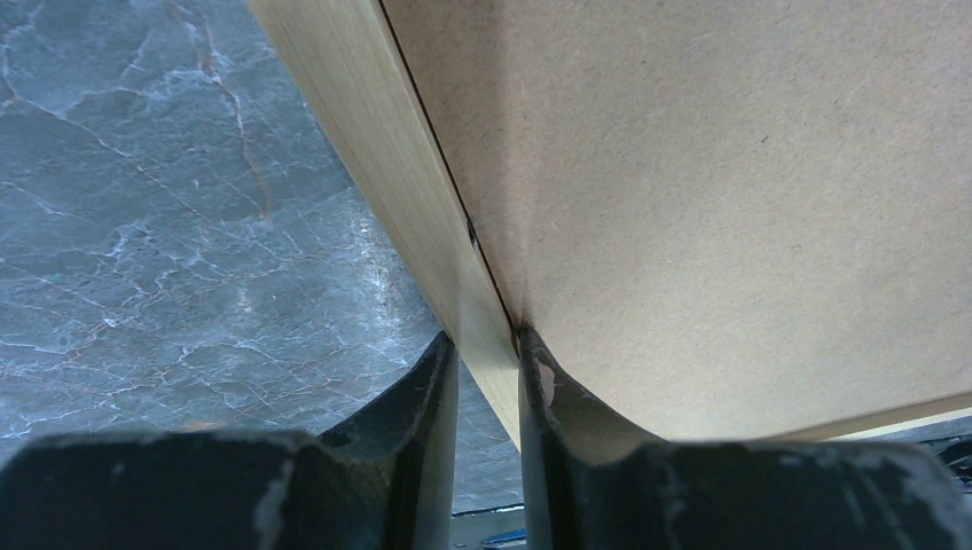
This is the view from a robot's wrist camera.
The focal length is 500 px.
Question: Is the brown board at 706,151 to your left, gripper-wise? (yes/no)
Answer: no

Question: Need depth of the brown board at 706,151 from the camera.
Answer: 10.8 cm

